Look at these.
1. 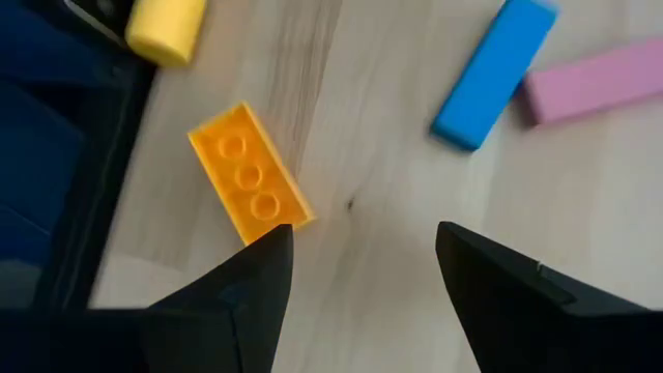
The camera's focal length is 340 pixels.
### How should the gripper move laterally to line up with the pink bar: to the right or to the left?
right

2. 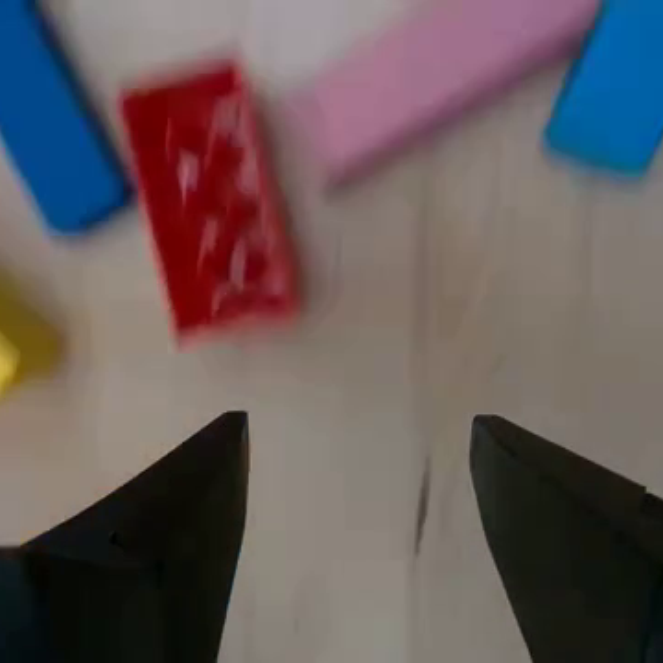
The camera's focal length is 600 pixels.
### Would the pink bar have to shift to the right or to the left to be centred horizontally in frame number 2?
left

